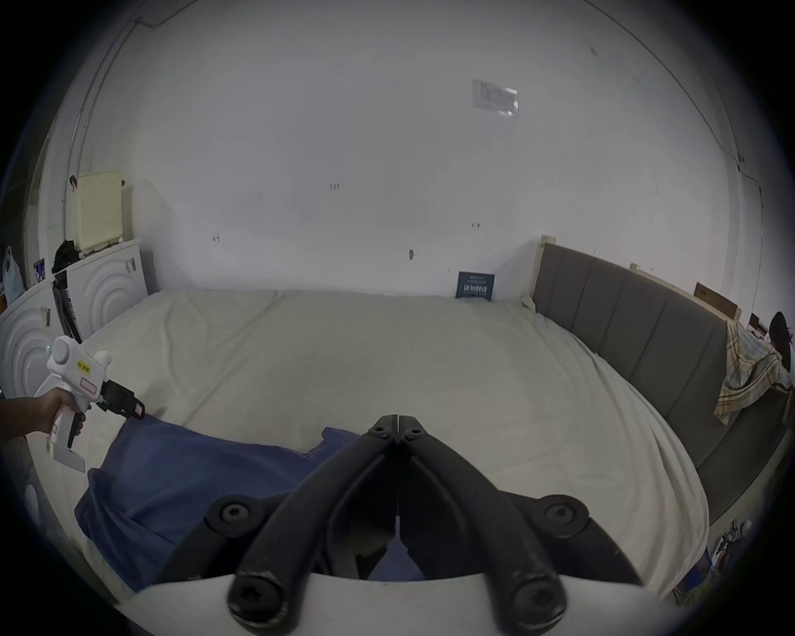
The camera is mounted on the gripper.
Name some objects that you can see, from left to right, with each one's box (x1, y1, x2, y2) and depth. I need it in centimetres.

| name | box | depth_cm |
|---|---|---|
| beige bed sheet | [29, 291, 708, 600] | 44.0 |
| dark blue book | [455, 272, 495, 301] | 104.6 |

